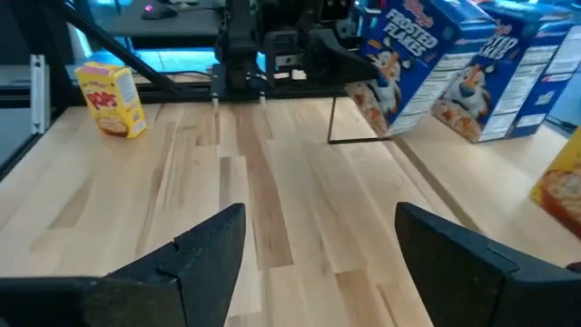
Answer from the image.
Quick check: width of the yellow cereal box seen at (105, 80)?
86 millimeters

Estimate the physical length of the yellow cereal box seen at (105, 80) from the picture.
131 millimeters

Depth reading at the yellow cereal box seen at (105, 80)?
473 millimeters

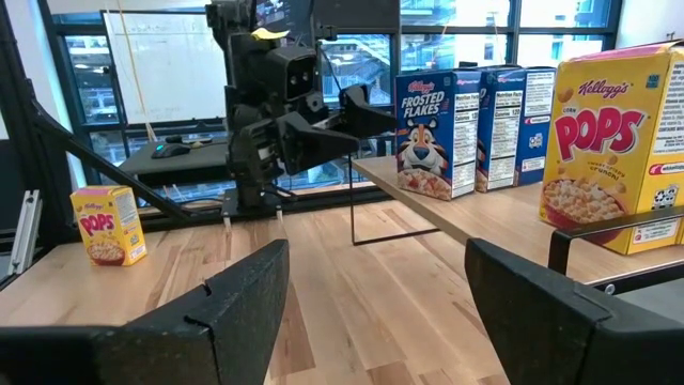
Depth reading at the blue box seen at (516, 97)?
337 millimeters

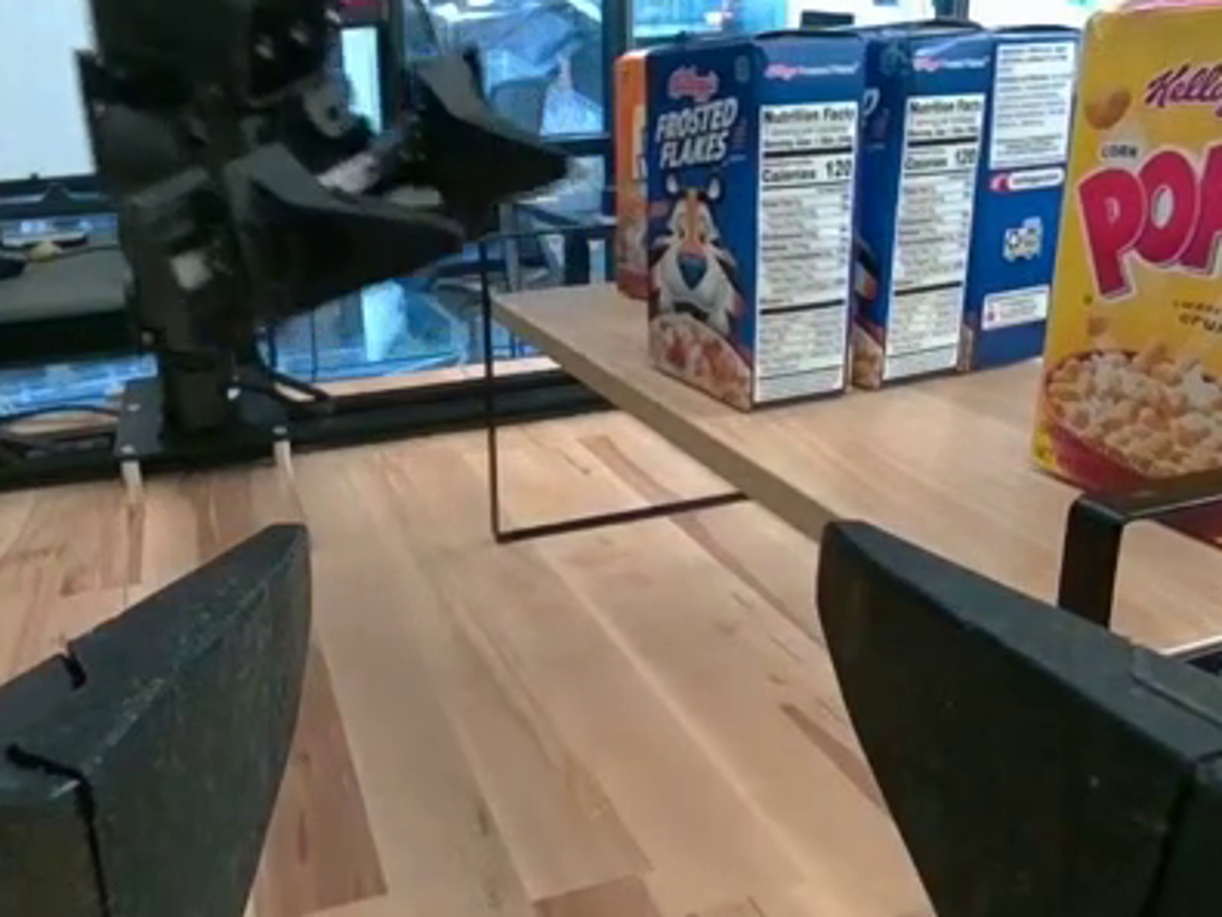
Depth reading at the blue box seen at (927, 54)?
326 millimeters

